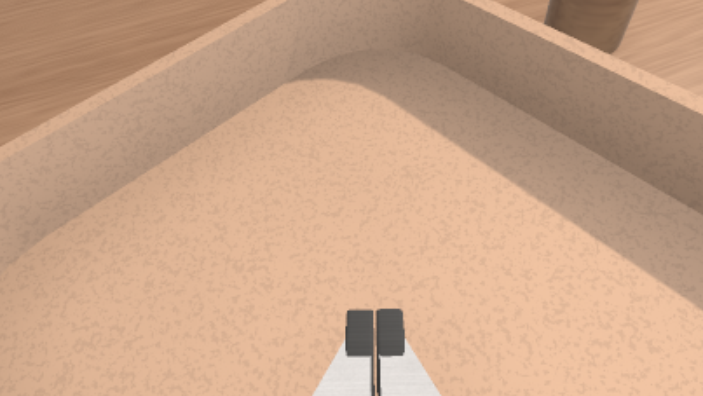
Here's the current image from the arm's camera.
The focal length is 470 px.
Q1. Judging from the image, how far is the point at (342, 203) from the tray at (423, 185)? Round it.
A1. ~3 cm.

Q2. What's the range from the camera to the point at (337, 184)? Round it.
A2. ~19 cm.

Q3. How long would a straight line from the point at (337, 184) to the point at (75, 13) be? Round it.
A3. ~22 cm.

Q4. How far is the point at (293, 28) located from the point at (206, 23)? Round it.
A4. ~8 cm.

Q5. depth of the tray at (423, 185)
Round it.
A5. ~19 cm.

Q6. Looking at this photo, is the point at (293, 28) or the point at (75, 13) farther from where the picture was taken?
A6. The point at (75, 13).

